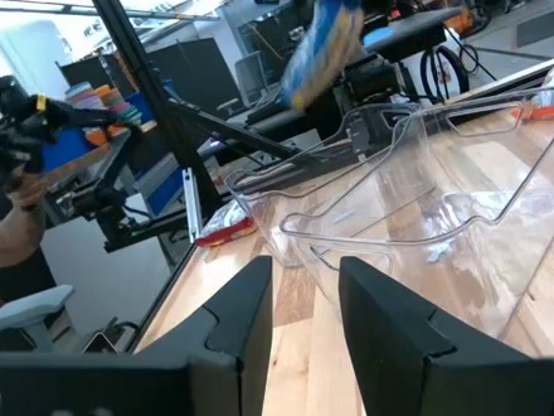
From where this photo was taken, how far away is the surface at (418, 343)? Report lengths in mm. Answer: 62
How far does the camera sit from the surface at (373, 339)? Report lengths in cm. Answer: 7.9
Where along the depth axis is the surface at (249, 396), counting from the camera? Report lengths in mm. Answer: 71
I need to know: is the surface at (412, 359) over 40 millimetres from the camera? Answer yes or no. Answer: yes
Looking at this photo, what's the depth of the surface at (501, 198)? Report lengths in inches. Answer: 17.7
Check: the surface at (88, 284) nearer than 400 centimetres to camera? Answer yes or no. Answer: yes
